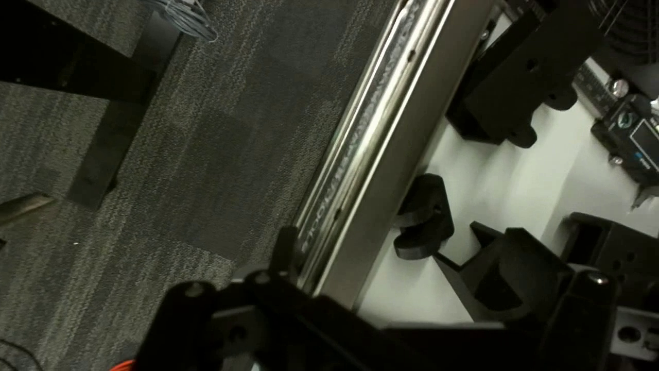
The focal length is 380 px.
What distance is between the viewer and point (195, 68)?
92.9 cm

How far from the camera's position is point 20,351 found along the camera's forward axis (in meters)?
0.95

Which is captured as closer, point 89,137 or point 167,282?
point 89,137

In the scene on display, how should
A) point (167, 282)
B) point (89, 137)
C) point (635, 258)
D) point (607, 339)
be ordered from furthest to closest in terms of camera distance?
point (167, 282) > point (89, 137) > point (635, 258) > point (607, 339)

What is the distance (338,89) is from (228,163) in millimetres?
354

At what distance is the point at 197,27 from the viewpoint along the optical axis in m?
0.56

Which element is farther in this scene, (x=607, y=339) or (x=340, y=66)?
(x=340, y=66)

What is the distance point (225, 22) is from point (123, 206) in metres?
0.52

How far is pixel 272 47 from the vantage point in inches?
37.91

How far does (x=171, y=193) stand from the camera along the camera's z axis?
975mm

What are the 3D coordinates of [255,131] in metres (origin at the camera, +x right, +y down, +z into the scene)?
(-0.199, -0.147, 0.994)

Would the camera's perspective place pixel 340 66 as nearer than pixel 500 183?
No

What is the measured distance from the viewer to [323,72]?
1.00 metres

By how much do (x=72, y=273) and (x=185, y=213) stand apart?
0.31 meters

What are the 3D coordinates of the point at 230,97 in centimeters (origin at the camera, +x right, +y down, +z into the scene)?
(-25.7, -22.8, 96.3)

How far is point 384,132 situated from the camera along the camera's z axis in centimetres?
15.4

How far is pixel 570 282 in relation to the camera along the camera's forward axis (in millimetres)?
118

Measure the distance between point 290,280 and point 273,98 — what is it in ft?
3.00

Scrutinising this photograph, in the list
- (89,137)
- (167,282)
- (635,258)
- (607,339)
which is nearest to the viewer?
(607,339)

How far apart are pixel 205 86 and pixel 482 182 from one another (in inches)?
33.48

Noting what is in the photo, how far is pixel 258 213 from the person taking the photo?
1.04 metres

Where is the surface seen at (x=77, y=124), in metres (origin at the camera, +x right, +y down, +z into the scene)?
(-0.600, -0.149, 0.896)

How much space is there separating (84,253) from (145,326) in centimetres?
24.8
